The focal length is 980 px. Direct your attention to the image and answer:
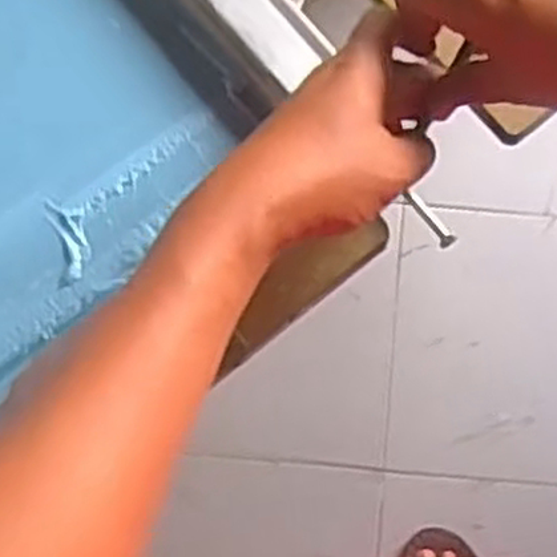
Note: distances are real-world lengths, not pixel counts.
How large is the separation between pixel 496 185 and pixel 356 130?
1.155 meters

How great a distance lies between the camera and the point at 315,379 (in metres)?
1.409

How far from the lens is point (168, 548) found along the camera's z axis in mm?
1309

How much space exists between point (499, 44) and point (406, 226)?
3.411 ft

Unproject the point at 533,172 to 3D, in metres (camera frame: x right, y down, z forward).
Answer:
(0.396, -0.165, 1.490)

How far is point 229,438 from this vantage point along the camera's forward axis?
136.7cm

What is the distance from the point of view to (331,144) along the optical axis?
0.397 m

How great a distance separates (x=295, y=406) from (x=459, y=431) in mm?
240

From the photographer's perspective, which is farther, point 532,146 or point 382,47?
point 532,146

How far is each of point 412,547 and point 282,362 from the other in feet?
1.010

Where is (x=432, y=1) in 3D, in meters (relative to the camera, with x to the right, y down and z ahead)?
(0.066, -0.119, 0.414)

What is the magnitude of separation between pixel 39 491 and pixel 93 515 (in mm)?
20

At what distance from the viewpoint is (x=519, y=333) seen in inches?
55.95

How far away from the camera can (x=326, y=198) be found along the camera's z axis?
39.5 centimetres

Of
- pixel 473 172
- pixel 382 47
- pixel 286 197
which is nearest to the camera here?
pixel 286 197

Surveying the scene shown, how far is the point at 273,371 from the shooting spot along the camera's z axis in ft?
4.582

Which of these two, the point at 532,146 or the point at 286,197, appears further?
the point at 532,146

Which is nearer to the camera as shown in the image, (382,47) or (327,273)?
(382,47)

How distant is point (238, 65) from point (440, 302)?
945 mm

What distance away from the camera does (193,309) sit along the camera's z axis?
0.365 metres

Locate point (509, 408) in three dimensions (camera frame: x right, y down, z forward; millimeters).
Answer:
(337, 190, 1414)

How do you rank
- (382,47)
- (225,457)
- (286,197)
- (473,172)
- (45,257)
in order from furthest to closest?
(473,172) → (225,457) → (45,257) → (382,47) → (286,197)

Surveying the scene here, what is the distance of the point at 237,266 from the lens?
1.242 ft
